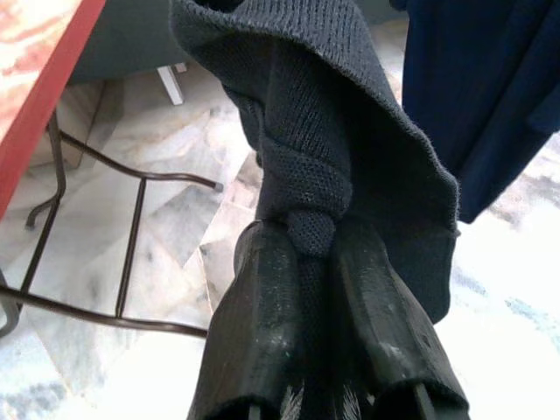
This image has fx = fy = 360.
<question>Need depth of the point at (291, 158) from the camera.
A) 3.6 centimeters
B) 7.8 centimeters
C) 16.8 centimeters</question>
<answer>B</answer>
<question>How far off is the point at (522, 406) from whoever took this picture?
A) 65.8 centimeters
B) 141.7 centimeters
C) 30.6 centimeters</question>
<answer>A</answer>
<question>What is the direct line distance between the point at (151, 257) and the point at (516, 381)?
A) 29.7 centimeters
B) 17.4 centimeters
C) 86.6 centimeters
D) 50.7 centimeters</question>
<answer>C</answer>
